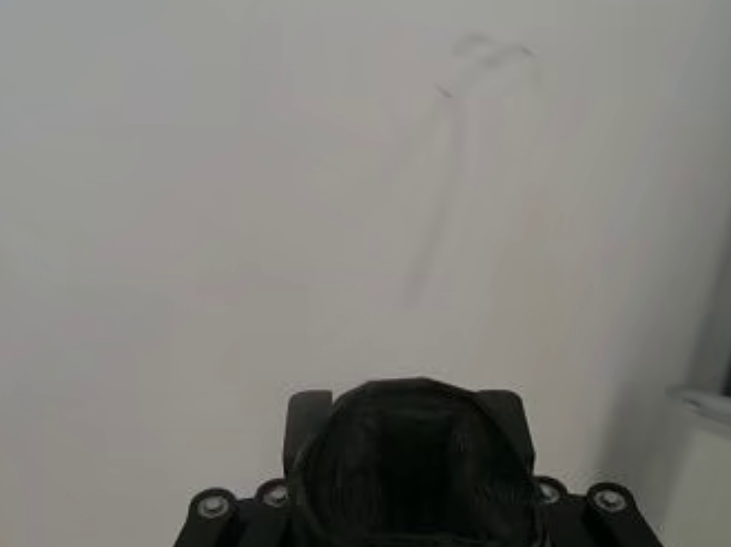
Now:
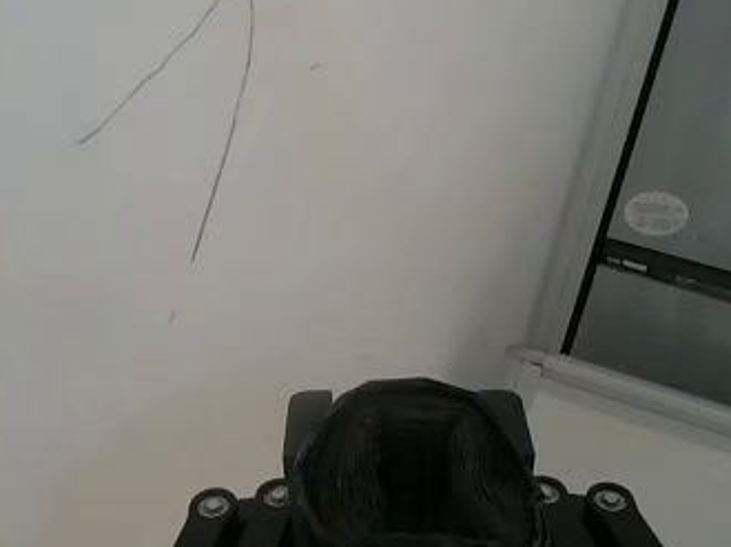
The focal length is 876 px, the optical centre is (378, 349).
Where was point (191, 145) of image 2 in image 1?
[411, 221]
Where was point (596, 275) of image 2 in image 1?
out of view
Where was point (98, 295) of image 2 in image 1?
[345, 334]
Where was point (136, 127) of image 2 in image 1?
[376, 211]
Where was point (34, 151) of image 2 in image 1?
[314, 232]
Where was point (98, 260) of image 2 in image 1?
[347, 307]
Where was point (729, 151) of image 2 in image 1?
out of view
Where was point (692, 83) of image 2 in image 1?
out of view
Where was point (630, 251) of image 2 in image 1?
out of view
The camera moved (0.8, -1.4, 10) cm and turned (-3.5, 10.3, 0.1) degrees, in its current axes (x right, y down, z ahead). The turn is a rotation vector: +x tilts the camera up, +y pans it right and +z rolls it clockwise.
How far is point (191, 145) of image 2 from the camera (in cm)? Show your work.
Same point in image 1: (411, 221)
Lens distortion: small
Without the rotation = (411, 221) rotated by (3.5, -10.3, -0.1) degrees = (252, 164)
Parallax in x = 252 - 191 = 61 px
Pixels from centre = 252 - 378 = -126 px
Depth = (focal length * move right - pixels from centre * move ahead) / parallax = (876 * 0.8 - (-126) * 10) / 61 = (700.8 - (-1260)) / 61 = 1960.8 / 61 = 32.1 cm
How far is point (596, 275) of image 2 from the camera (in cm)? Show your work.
Same point in image 1: out of view, so can't triangulate
Estimated depth ~ 102.4 cm
